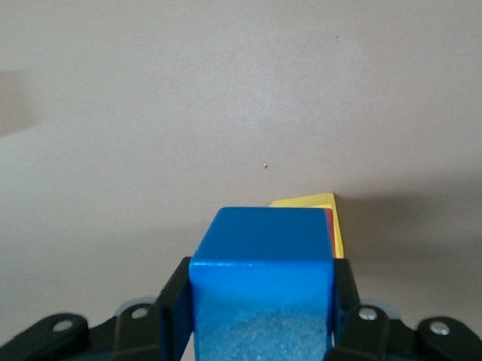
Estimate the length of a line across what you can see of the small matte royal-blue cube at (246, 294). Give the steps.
True size: about 4.7 cm
Edge pixels: (193, 294), (331, 294)
Apparent size = 331 - 193 = 138 px
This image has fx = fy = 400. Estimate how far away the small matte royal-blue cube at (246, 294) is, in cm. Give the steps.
Depth = focal length * true size / apparent size = 400 * 4.7 / 138 = 13.6 cm
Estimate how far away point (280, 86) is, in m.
0.311
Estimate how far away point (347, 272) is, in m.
0.142
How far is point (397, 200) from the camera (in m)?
0.302
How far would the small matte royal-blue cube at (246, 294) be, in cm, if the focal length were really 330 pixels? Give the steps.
Depth = focal length * true size / apparent size = 330 * 4.7 / 138 = 11.2 cm
